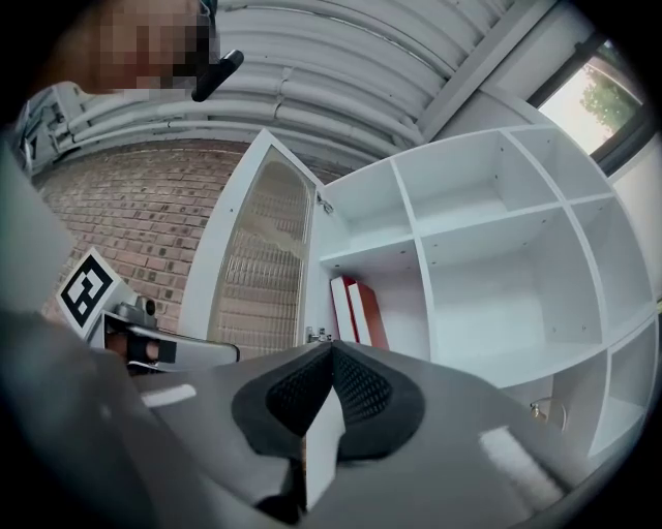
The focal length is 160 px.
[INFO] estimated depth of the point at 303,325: 356mm
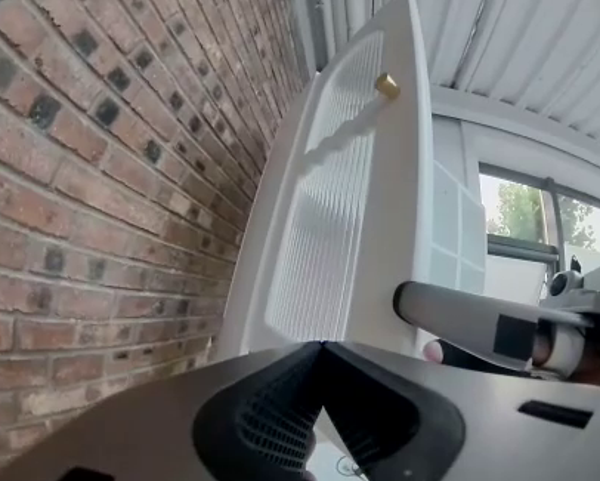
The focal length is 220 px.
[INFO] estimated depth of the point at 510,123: 1059mm
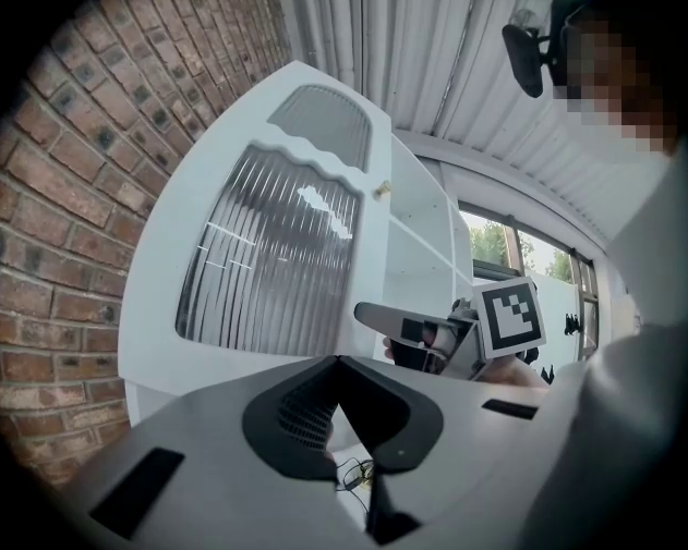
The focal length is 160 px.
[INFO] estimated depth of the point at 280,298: 173mm
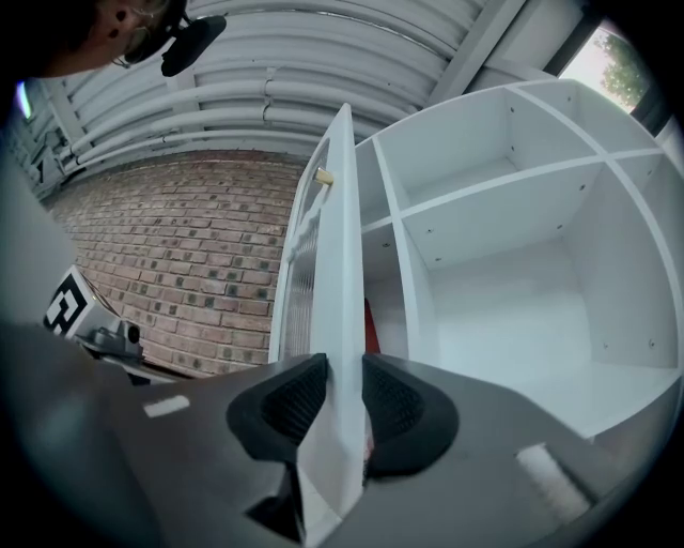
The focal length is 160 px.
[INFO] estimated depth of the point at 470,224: 226mm
